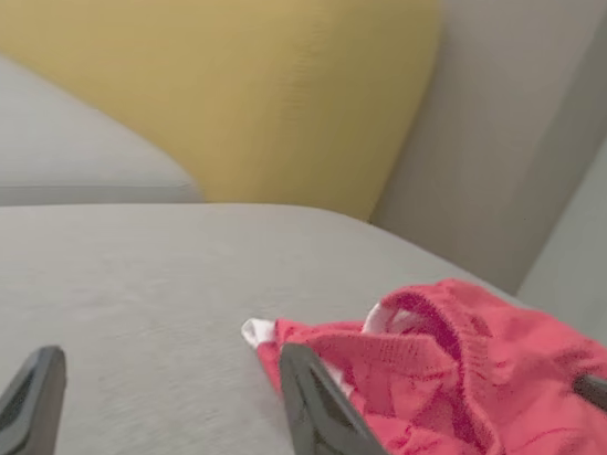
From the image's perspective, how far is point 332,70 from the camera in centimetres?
75.9

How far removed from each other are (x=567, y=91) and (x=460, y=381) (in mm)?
676

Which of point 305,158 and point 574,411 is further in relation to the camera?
point 305,158

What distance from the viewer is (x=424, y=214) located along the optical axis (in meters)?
0.939

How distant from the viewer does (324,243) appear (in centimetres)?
52.6

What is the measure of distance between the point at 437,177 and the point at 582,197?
0.265 m

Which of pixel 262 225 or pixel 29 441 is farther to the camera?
pixel 262 225

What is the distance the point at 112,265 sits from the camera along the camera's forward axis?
32.9cm

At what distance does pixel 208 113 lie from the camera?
808mm

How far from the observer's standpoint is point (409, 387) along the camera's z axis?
0.828 ft

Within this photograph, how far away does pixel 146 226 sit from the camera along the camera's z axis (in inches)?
16.51

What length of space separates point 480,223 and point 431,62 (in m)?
0.249

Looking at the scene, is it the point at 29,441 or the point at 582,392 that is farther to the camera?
the point at 582,392

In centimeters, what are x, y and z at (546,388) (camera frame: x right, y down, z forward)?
(11.1, 7.5, 27.1)

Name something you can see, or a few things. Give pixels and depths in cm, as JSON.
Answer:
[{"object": "garment", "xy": [479, 426], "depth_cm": 22.8}]

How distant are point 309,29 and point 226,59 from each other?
0.123 metres

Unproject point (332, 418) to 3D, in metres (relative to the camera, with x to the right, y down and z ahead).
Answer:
(0.005, 0.030, 0.087)

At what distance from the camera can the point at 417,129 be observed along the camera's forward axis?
37.31 inches
